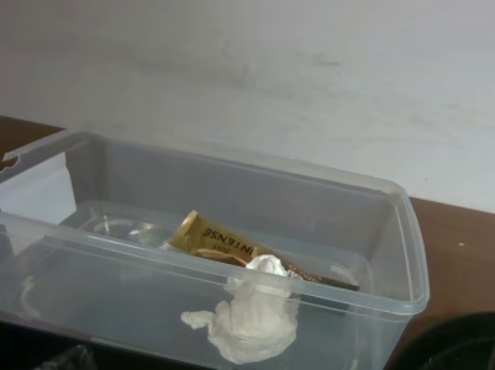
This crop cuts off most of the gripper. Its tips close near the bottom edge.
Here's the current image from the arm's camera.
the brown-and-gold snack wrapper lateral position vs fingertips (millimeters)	81 to the left
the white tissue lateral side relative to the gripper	left
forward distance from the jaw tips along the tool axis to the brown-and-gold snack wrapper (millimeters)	268
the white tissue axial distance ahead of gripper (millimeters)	145
